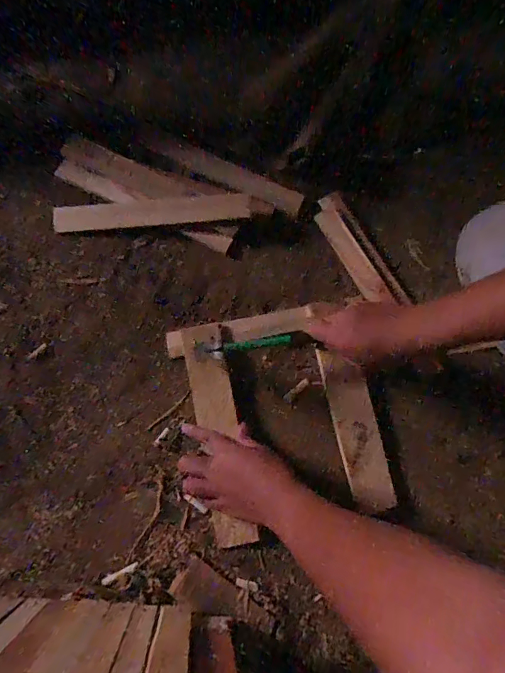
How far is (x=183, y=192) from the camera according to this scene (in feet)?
1.96

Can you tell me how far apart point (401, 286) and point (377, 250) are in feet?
0.22

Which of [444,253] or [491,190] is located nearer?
[491,190]

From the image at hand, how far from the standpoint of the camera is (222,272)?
0.61 metres

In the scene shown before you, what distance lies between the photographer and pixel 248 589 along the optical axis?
1.695 ft

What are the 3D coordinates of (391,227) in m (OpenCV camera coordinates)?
(0.207, -0.162, 0.614)

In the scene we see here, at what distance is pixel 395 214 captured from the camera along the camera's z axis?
23.79 inches

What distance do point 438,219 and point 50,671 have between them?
0.65m

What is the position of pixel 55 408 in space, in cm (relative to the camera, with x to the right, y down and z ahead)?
(-27.0, 9.9, 57.0)

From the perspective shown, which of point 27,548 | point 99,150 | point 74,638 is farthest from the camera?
point 99,150

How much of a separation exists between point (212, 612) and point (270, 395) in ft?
0.88

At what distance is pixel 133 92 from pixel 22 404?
43.9 centimetres

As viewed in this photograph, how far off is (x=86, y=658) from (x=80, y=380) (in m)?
0.32

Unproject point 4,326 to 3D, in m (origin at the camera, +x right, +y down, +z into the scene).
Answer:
(-0.346, -0.014, 0.576)

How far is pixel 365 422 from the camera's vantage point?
1.872 ft

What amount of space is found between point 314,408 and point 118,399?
27.3cm

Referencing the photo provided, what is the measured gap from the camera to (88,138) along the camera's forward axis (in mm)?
572

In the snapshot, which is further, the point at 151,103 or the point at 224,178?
the point at 224,178

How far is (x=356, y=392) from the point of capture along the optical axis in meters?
0.58

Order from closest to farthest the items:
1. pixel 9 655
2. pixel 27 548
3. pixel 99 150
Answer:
pixel 9 655 → pixel 27 548 → pixel 99 150

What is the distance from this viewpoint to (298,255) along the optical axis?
0.62 meters

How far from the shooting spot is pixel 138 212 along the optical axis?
0.60m
